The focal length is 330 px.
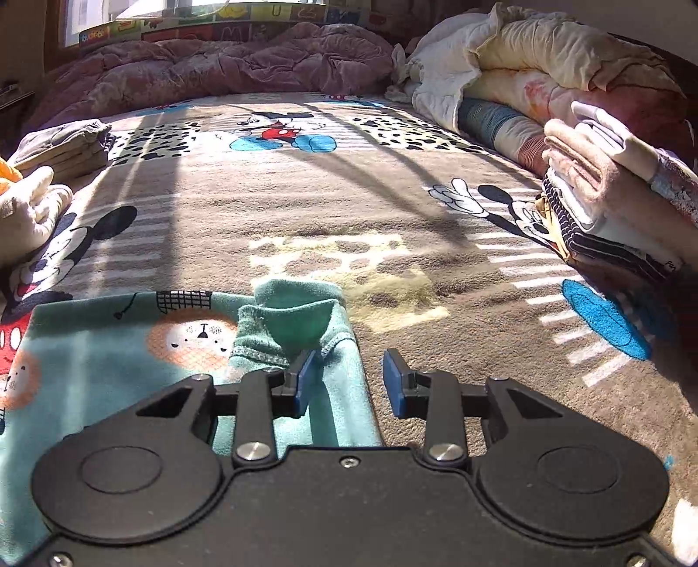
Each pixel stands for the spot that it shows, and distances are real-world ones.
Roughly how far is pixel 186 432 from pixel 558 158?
46.0 centimetres

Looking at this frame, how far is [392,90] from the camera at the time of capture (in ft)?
3.537

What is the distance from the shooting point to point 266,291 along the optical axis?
18.7 centimetres

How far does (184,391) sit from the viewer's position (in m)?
0.081

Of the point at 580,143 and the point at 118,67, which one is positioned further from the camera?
the point at 118,67

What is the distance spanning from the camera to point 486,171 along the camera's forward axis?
0.531m

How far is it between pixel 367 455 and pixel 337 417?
0.261ft

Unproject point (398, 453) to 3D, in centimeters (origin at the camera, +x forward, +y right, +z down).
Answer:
(6.0, 1.0, 3.6)

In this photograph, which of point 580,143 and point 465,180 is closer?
point 580,143

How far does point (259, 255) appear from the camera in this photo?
0.880 feet

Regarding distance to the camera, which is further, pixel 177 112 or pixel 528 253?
pixel 177 112

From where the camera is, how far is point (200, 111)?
2.412 ft

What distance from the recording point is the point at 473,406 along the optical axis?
0.085 m

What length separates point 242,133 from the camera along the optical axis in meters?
0.560

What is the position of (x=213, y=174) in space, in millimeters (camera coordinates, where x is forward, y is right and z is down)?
(384, -180, -140)

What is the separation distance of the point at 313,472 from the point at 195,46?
61.12 inches

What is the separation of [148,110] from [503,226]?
1073 millimetres

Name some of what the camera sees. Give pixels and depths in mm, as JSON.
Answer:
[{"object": "teal sleeve cuff", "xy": [297, 321], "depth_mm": 169}, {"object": "purple quilt", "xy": [218, 66], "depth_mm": 952}]
